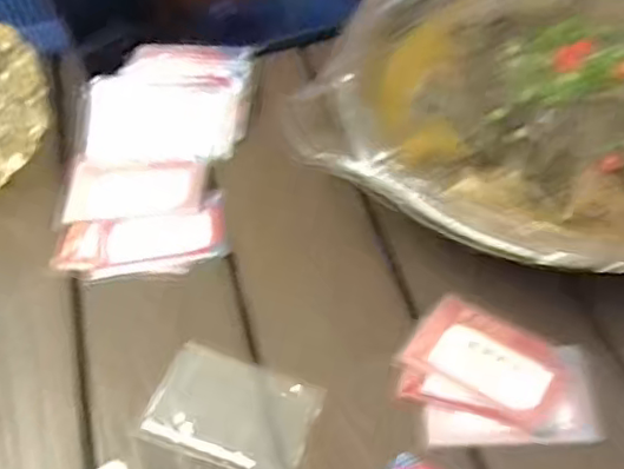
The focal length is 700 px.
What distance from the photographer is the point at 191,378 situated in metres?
0.41

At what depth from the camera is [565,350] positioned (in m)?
0.39

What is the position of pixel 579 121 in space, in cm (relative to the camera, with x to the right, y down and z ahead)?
(16.0, -6.7, 41.2)

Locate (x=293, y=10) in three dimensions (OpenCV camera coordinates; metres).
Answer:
(-0.018, -0.217, 0.686)

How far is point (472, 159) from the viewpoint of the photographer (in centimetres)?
43.1

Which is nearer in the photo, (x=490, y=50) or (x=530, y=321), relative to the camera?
(x=530, y=321)

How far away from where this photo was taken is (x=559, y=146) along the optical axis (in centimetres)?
41.1

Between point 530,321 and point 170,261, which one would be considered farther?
point 170,261

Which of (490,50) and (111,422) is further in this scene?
(490,50)

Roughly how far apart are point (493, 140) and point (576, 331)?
12.6 cm

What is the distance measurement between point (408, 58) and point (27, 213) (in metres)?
0.29

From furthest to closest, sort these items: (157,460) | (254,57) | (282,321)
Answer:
(254,57), (282,321), (157,460)

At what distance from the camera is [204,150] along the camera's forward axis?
20.25 inches

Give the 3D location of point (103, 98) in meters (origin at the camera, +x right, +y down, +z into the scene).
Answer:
(-0.159, -0.104, 0.544)

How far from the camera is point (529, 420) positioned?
0.37m

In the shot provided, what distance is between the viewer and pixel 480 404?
1.236 ft

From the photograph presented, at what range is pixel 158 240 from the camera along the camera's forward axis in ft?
1.55

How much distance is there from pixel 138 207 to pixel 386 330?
0.644ft

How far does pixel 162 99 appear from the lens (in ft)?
1.76

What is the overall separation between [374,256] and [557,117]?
0.14 m

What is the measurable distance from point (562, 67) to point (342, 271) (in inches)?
7.25

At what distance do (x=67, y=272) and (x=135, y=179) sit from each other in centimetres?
8.6

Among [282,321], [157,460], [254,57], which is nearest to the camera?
[157,460]
